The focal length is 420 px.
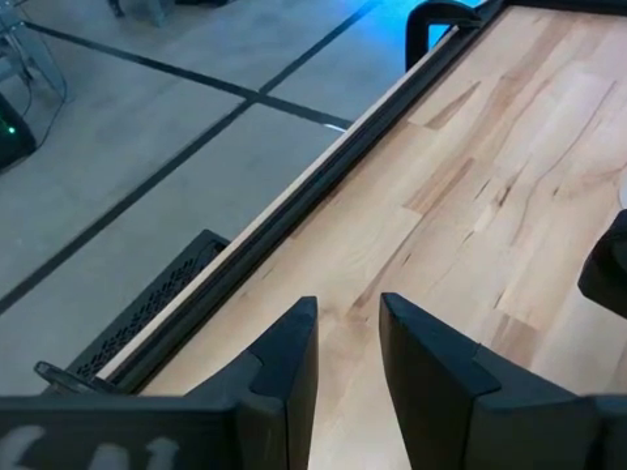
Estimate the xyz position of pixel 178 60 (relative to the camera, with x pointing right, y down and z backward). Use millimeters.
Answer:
(-900, -1157, -2796)

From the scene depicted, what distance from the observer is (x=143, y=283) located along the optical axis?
1.553 m

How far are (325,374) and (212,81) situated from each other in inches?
98.29

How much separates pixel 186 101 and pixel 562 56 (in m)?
2.233

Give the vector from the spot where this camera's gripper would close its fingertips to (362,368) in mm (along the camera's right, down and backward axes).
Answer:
(28, 79, -204)

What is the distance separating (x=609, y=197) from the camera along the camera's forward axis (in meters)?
0.370

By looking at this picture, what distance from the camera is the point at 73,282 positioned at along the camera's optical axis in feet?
5.351

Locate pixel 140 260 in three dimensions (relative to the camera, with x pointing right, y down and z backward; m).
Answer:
(-0.679, 0.100, -1.643)

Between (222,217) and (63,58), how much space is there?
248.1 cm

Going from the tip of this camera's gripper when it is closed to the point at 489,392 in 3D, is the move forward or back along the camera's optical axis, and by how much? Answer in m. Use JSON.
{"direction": "back", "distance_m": 0.051}

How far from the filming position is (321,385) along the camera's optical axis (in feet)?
1.016

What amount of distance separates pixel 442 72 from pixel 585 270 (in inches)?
14.80

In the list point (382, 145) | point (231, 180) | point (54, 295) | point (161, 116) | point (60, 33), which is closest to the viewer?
point (382, 145)

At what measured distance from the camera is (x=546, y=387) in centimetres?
6.2

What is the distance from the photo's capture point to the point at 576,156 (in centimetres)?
40.8

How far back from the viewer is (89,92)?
2.741 m

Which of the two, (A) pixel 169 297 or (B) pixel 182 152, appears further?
(B) pixel 182 152

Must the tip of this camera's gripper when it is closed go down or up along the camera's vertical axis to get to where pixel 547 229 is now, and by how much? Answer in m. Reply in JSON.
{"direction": "up", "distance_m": 0.025}

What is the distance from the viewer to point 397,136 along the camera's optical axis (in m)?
0.477

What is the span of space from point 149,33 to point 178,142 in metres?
1.614

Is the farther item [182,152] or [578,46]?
[182,152]

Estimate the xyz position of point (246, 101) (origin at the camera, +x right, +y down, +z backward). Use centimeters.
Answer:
(-36.7, -72.4, -229.2)

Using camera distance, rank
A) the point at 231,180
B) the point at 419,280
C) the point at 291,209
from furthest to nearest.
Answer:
the point at 231,180 → the point at 291,209 → the point at 419,280

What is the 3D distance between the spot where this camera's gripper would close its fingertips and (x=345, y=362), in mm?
223

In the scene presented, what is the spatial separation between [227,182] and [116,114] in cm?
110.4

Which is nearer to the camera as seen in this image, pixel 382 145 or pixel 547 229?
pixel 547 229

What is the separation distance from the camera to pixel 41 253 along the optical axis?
1779 mm
